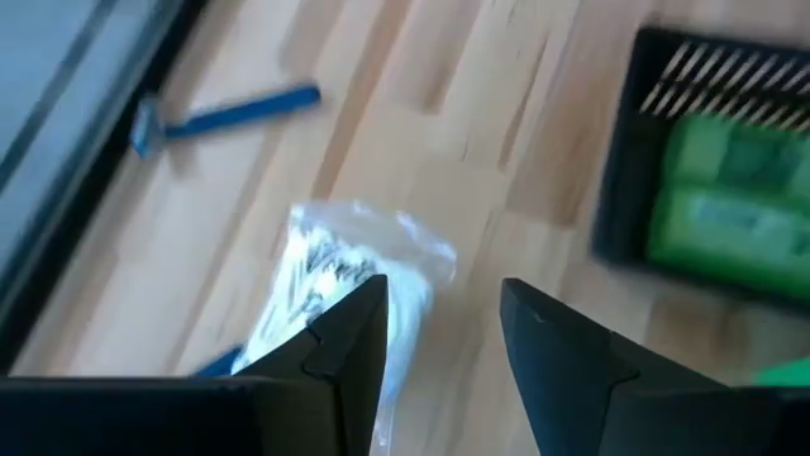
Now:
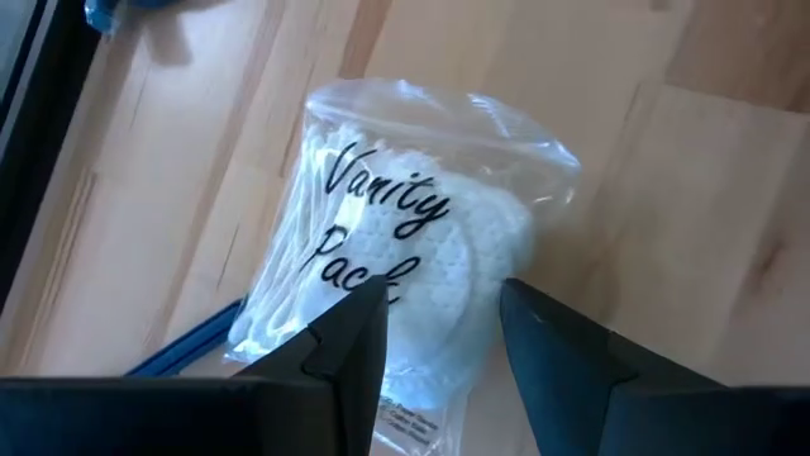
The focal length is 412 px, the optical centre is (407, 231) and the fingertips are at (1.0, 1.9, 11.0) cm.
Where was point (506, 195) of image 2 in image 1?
[417, 274]
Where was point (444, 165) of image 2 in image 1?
[380, 256]
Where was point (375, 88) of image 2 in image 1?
[337, 206]
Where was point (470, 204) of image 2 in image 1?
[397, 279]
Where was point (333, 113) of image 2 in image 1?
[310, 220]
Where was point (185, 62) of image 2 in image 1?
[197, 177]
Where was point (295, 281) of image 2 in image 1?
[285, 331]
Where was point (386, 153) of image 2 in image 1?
[345, 248]
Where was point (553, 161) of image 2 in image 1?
[443, 255]
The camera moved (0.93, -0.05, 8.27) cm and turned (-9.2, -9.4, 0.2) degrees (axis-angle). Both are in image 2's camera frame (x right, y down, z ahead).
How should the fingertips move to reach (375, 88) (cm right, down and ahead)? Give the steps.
Same point in image 1: (337, 206)
Lens distortion: small
Without the rotation = (337, 206) rotated by (9.2, 9.4, -0.2) degrees = (404, 139)
Shift in y = 139 - 88 = 51 px
Pixels from centre = 139 - 231 = -92 px
Depth = (focal length * move down - pixels from centre * move ahead) / shift = (412 * (-0.05) - (-92) * 8.27) / 51 = (-20.6 - (-760.84)) / 51 = 740.24 / 51 = 14.5 cm
Right of the camera = (x - centre x) * depth / focal length = (375 - 407) * 14.5 / 412 = -1.1 cm
Down from the camera = (y - centre y) * depth / focal length = (88 - 231) * 14.5 / 412 = -5.0 cm
From the fingertips = (right, down, depth) - fingertips = (-1.1, -5.0, 14.5) - (1.0, 1.9, 11.0) = (-2.1, -6.9, 3.5) cm
If I closed now, would that point be between the fingertips? no
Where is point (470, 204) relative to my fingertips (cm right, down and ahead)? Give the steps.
Same point in image 1: (397, 279)
Lens distortion: small, but there's too little parallax to triangulate reliably
Depth by eye ≈ 11.2 cm
Right of the camera = (x - centre x) * depth / focal length = (470 - 407) * 11.2 / 412 = 1.7 cm
Down from the camera = (y - centre y) * depth / focal length = (204 - 231) * 11.2 / 412 = -0.7 cm
From the fingertips = (right, down, depth) - fingertips = (1.7, -0.7, 11.2) - (1.0, 1.9, 11.0) = (0.7, -2.6, 0.2) cm
If I closed now, would that point be between the fingertips? no
